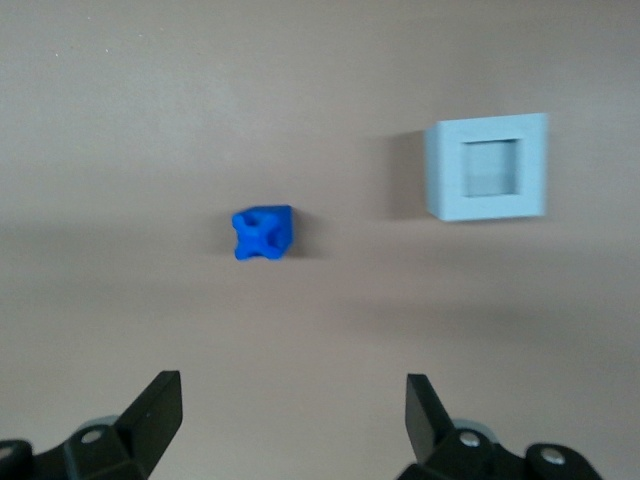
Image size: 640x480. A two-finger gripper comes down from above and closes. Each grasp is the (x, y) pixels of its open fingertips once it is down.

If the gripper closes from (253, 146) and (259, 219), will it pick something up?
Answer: No

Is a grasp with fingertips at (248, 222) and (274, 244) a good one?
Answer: No

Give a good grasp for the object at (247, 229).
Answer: [[232, 211], [290, 254]]

